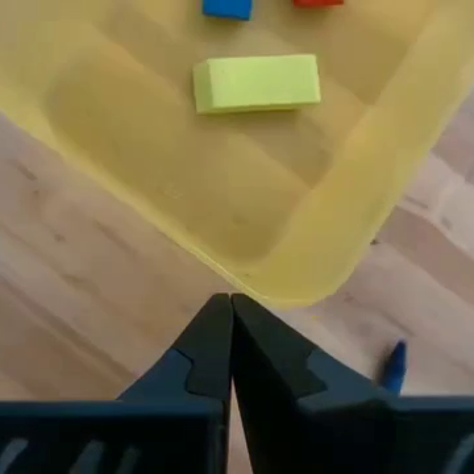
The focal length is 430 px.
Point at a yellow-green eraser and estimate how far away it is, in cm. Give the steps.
Position in the image: (254, 80)
Edges: (194, 87), (319, 80)
Span in pixels = sqrt((319 - 194)**2 + (87 - 80)**2) = 125 px
True span ~ 5.1 cm
Depth = focal length * true span / span in pixels = 430 * 5.1 / 125 = 17.5 cm
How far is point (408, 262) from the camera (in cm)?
17.9
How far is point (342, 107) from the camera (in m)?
0.18
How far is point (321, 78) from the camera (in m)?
0.18
